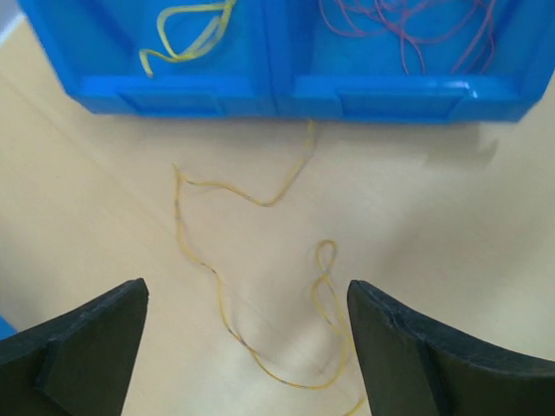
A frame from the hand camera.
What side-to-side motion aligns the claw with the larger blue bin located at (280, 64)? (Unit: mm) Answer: right: 17 mm
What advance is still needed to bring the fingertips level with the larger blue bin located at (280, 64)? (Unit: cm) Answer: about 14.4 cm
